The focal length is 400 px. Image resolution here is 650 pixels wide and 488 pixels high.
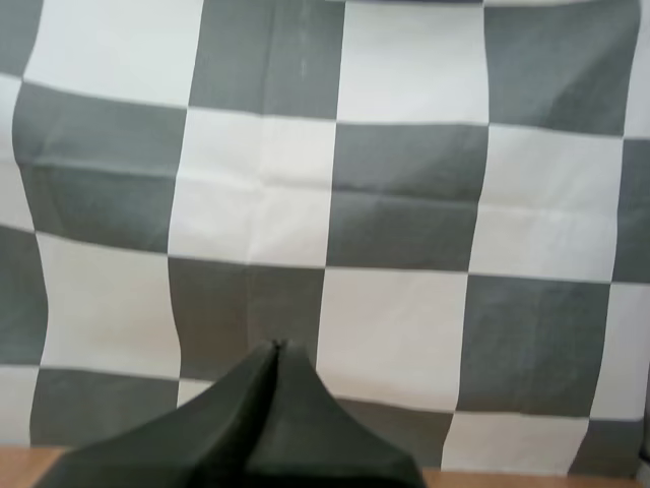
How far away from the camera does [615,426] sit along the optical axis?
1.496 feet

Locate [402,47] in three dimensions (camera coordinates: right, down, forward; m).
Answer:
(0.082, -0.219, 0.426)

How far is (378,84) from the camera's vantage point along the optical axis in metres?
0.42

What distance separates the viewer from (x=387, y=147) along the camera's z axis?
0.41 m

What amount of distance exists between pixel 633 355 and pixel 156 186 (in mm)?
551

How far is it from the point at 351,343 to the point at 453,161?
22.0 cm

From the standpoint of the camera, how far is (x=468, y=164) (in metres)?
0.41

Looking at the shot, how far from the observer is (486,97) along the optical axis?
0.41 meters

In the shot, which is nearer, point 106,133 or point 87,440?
point 106,133

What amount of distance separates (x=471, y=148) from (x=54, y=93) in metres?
0.43

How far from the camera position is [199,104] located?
16.24 inches

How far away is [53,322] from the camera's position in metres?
0.44

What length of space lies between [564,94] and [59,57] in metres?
0.53

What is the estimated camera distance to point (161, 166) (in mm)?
399

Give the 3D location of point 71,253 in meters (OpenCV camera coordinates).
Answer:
(-0.271, 0.006, 0.413)

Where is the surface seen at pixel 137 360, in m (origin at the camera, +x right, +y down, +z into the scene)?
(-0.214, 0.127, 0.441)

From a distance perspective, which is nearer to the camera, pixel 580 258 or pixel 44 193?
pixel 44 193

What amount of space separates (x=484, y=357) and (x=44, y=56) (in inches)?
22.12

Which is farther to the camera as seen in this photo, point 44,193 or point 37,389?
point 37,389

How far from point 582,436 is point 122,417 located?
1.752 feet

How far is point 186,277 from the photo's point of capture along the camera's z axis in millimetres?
402
